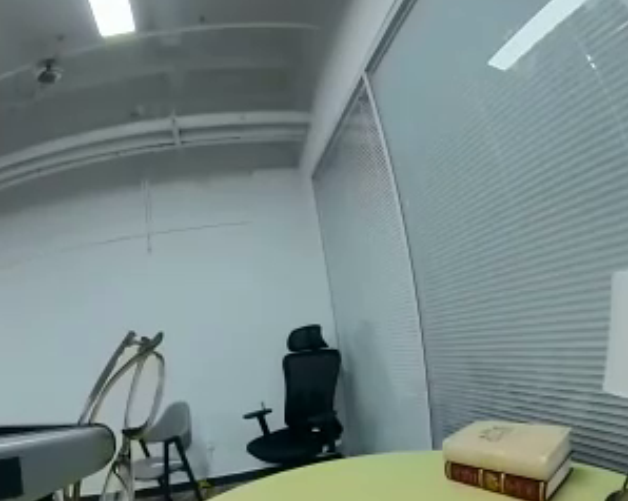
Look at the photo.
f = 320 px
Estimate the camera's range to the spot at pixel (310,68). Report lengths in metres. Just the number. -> 2.40
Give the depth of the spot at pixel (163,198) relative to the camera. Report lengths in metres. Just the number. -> 2.61
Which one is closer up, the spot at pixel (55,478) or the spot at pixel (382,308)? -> spot at pixel (55,478)
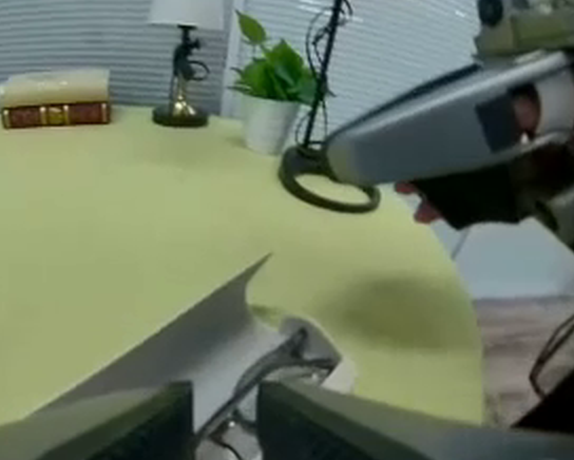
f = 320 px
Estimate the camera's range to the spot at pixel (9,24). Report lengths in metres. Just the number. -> 0.61
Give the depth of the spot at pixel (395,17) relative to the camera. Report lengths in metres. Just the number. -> 0.86
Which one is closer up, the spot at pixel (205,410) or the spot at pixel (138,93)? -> spot at pixel (205,410)
